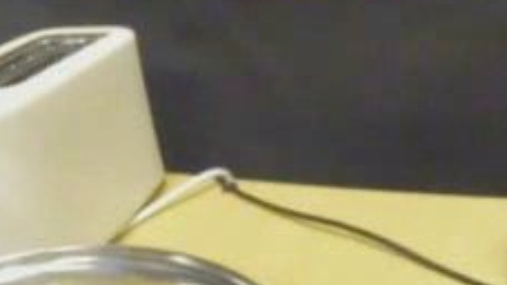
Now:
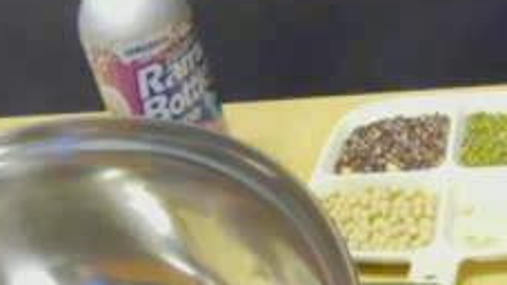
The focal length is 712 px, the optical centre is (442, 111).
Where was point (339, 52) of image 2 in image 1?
out of view
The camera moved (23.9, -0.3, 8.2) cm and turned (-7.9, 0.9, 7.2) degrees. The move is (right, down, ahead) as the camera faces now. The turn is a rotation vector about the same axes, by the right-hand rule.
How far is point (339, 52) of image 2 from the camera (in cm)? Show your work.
In image 1: out of view, so can't triangulate
Depth by eye ≈ 63.8 cm
